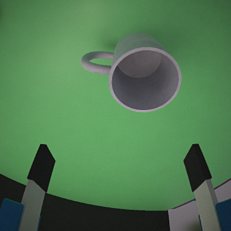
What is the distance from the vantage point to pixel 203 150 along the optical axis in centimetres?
35.4

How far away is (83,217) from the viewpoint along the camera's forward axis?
66.8cm

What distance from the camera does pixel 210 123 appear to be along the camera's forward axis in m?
0.286

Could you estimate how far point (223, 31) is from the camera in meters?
0.157

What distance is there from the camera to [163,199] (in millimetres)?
656

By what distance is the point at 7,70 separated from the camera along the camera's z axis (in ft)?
0.722

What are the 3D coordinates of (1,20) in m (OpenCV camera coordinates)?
(-0.195, -0.156, 0.155)

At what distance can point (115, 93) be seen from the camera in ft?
0.503

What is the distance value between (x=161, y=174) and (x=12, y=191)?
30.46 inches

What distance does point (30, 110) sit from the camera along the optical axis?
283 millimetres

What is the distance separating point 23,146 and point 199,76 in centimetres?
48.1

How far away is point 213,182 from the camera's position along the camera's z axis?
53.9 centimetres

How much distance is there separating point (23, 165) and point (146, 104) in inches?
21.57

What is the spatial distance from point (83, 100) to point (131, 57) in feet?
0.382

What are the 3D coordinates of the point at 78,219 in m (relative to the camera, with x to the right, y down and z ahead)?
(-0.207, 0.574, 0.650)

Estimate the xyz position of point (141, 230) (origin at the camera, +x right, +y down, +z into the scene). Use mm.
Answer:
(157, 721, 711)
